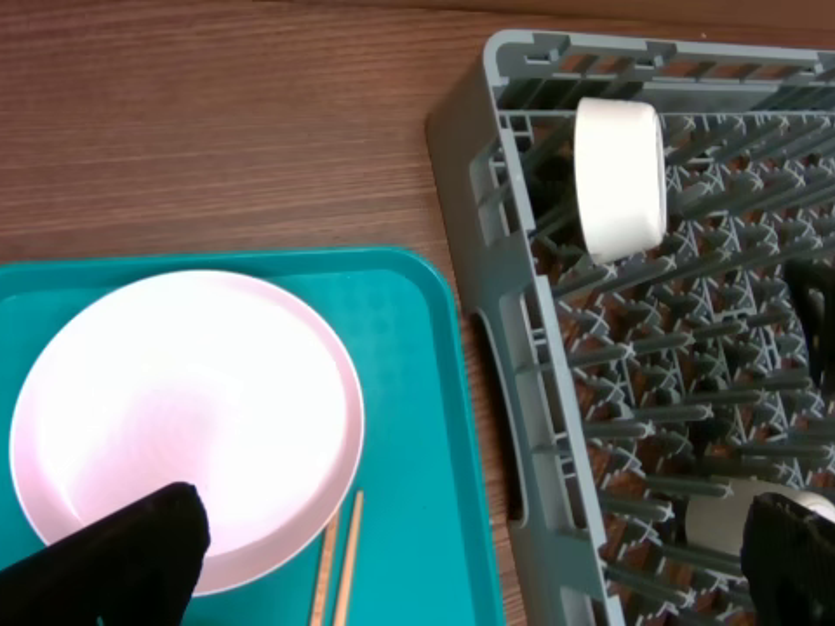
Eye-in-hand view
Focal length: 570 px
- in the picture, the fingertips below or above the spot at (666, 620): Above
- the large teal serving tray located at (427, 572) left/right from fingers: Left 33mm
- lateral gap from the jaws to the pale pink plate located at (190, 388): Left 174mm
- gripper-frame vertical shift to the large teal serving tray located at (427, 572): Down 249mm
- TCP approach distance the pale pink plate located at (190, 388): 217mm
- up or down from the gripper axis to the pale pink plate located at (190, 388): Down
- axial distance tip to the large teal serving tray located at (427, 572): 191mm
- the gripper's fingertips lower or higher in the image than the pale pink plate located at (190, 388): Lower
